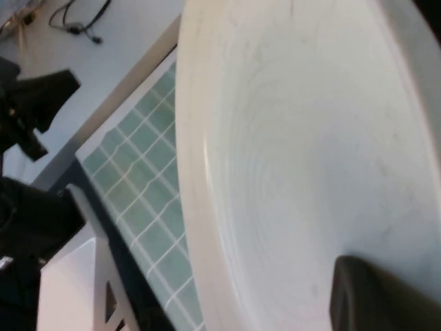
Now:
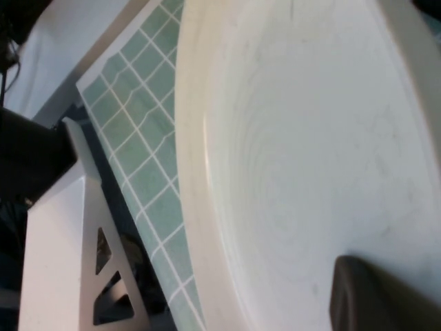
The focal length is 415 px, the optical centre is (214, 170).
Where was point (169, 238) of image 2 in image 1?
[180, 289]
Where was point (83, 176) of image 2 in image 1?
[93, 238]
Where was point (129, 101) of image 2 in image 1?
[130, 171]
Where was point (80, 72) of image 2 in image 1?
[79, 142]
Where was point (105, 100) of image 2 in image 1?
[106, 169]
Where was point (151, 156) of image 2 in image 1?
[157, 219]
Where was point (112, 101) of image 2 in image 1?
[113, 170]
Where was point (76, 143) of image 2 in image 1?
[84, 209]
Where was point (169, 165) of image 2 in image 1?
[174, 227]
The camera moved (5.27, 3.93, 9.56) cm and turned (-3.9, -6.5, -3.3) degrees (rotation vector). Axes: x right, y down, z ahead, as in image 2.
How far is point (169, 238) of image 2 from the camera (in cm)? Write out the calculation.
In image 1: (180, 289)
Lens distortion: small
Corrected for the turn = (180, 289) rotated by (3.9, 6.5, 3.3) degrees = (221, 258)
Shift in x = 221 − 169 = 52 px
Pixels from centre = 221 − 214 = 7 px
Depth = (focal length × move right − pixels from centre × move ahead) ÷ shift = (415 × 5.27 − 7 × 9.56) ÷ 52 = (2187.05 − 66.92) ÷ 52 = 2120.13 ÷ 52 = 40.8 cm
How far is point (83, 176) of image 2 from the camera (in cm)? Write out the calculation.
In image 1: (93, 238)
Lens distortion: small
Corrected for the turn = (93, 238) rotated by (3.9, 6.5, 3.3) degrees = (141, 202)
Shift in x = 141 − 83 = 58 px
Pixels from centre = 141 − 214 = -73 px
Depth = (focal length × move right − pixels from centre × move ahead) ÷ shift = (415 × 5.27 − (-73) × 9.56) ÷ 58 = (2187.05 − (-697.88)) ÷ 58 = 2884.93 ÷ 58 = 49.7 cm
